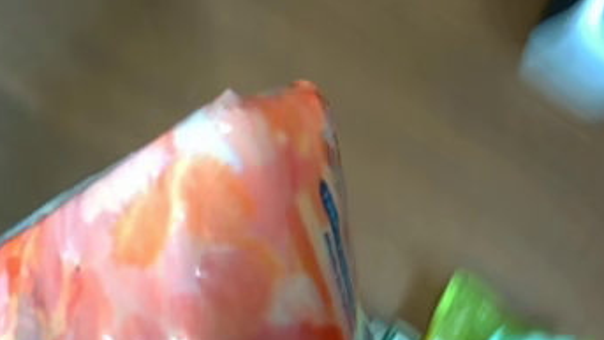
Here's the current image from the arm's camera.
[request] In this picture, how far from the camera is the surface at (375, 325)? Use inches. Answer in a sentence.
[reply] The camera is separated from the surface at (375, 325) by 16.3 in.
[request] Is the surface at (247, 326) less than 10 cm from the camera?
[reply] yes
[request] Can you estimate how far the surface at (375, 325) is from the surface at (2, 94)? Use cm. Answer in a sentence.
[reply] distance from the surface at (2, 94) to the surface at (375, 325) is roughly 29.4 cm
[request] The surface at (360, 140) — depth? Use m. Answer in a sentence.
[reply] Along the camera's viewing axis, the surface at (360, 140) is 0.415 m out.
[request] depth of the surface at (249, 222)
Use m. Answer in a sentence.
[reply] The surface at (249, 222) has a depth from the camera of 0.065 m.
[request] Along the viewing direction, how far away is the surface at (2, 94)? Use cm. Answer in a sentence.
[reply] From the viewpoint of this photo, the surface at (2, 94) is 33.3 cm away.
